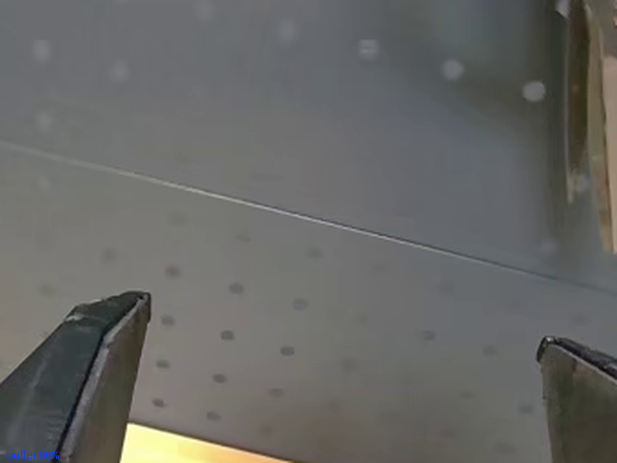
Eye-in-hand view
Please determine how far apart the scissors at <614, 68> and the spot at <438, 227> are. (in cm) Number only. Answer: 7.4
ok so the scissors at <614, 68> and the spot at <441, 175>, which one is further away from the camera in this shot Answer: spot at <441, 175>
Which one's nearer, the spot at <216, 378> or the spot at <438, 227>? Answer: spot at <438, 227>
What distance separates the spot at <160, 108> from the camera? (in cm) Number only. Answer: 22.4
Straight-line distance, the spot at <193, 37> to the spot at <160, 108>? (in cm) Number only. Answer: 2.6
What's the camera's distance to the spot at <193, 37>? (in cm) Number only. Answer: 21.0
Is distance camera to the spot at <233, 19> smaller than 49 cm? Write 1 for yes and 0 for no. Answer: 1
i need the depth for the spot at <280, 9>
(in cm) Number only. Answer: 20.2
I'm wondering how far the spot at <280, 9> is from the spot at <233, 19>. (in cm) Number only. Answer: 1.4
